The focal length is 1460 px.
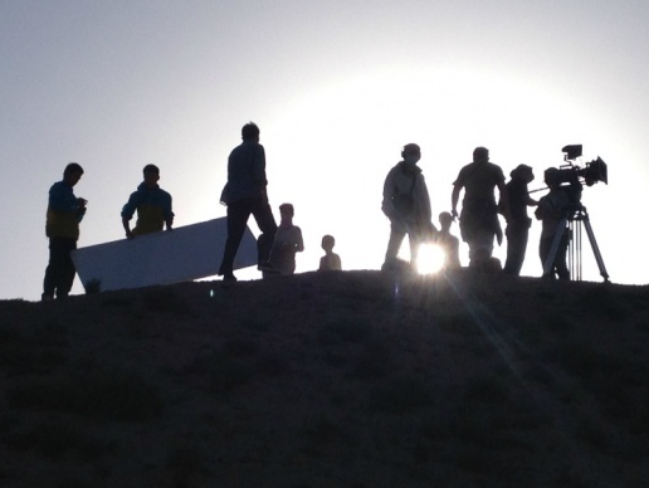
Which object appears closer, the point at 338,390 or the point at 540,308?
the point at 338,390

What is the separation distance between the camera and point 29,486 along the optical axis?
11985 mm

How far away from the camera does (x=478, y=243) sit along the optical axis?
20.4 m

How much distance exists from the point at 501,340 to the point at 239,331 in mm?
3138

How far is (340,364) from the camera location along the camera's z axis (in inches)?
637

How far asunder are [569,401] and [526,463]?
188cm

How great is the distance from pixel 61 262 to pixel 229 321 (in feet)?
10.4

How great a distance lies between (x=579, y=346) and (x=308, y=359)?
3265 mm

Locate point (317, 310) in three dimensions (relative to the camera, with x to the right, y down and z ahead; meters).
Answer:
(-0.09, 0.83, 18.26)

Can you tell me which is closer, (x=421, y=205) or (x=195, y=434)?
(x=195, y=434)

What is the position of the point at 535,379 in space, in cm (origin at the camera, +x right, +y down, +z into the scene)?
(234, 150, 1614)

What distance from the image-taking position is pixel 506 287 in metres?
19.7

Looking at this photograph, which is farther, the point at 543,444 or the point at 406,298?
the point at 406,298

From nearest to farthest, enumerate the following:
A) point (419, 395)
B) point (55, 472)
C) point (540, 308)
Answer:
point (55, 472) → point (419, 395) → point (540, 308)

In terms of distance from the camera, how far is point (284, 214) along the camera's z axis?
20.5 metres

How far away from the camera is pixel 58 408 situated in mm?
13904

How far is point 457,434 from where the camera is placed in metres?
14.2

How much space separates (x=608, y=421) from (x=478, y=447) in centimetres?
195

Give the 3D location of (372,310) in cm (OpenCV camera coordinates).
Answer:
(61, 83, 1838)

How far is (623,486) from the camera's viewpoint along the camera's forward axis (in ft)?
44.9

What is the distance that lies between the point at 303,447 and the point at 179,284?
6.09 metres

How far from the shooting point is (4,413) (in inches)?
542

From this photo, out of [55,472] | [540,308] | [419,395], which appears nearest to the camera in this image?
[55,472]
